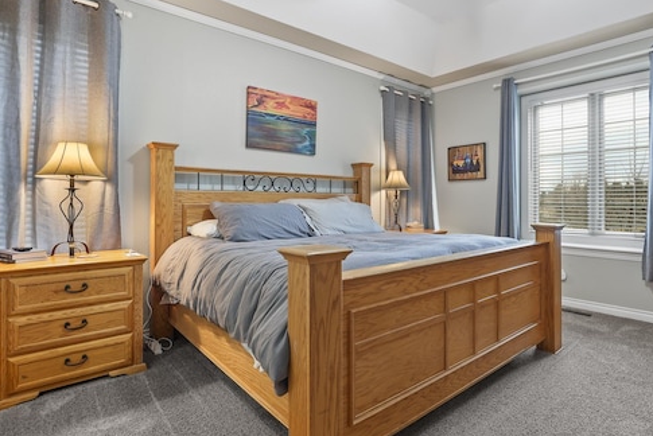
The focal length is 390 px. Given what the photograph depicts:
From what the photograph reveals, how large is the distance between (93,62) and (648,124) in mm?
4476

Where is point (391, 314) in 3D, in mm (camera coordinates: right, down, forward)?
(271, 395, 1594)

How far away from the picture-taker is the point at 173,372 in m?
2.52

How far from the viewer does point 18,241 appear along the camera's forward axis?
2.59m

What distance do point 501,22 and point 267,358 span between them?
394cm

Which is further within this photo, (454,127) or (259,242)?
(454,127)

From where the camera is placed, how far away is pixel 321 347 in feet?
4.27

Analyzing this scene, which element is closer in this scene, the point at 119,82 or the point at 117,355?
the point at 117,355

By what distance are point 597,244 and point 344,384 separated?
3.39 m

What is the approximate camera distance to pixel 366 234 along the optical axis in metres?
3.17

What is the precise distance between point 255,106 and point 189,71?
595 millimetres

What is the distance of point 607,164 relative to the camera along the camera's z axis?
11.6 ft

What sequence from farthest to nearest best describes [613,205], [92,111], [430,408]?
[613,205] > [92,111] > [430,408]

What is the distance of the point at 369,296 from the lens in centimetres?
151

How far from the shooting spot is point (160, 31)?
10.3 ft

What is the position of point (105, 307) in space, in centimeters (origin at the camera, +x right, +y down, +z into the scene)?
(-126, 51, 241)

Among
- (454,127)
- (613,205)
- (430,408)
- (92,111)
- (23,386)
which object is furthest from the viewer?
(454,127)

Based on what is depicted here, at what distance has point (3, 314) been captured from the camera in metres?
2.14

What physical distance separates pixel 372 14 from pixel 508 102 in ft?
5.67

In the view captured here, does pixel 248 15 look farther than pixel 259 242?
Yes

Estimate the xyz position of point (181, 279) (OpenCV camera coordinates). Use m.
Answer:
(-0.89, 0.38, 2.56)

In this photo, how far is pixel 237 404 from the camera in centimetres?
208

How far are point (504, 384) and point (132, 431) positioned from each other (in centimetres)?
191
